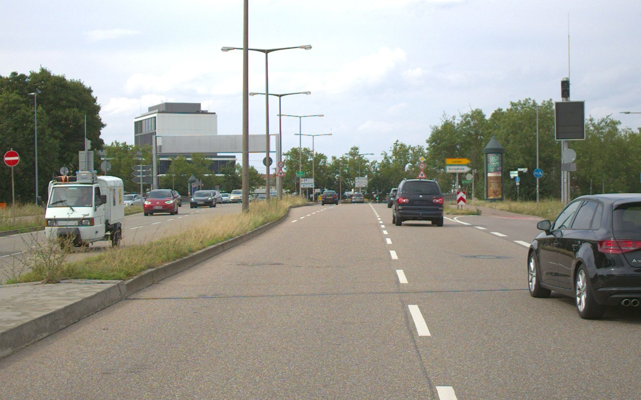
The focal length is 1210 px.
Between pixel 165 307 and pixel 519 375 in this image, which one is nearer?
pixel 519 375

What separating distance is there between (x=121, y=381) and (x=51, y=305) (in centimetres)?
358

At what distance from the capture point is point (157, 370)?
9714 mm

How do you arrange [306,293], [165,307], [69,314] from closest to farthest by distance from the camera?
[69,314]
[165,307]
[306,293]

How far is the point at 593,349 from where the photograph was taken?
11211 millimetres

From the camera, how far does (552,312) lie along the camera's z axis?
14.4 metres

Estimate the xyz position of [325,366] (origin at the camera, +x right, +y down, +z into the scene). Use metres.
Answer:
(0.04, 1.38, 10.07)

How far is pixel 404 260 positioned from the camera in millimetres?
24018

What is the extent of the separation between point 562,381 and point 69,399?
12.3 feet

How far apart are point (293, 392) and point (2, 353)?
261cm

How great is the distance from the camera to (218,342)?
37.1ft

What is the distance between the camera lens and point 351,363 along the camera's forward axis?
10.1m

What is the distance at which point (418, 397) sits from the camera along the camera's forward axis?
864 centimetres

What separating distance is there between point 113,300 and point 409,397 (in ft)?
20.4

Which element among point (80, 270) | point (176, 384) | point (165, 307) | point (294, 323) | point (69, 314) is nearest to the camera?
point (176, 384)

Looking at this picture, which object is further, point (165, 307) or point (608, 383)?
point (165, 307)

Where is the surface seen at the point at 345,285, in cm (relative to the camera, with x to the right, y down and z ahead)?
(38, 125, 1777)

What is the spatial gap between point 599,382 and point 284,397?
8.50ft

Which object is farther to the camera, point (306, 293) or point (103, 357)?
point (306, 293)

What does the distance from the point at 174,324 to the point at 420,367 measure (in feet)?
11.6

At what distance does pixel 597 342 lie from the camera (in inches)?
456

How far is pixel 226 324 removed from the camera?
12739 millimetres

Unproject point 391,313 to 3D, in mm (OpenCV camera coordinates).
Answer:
(824, 1317, 14071)
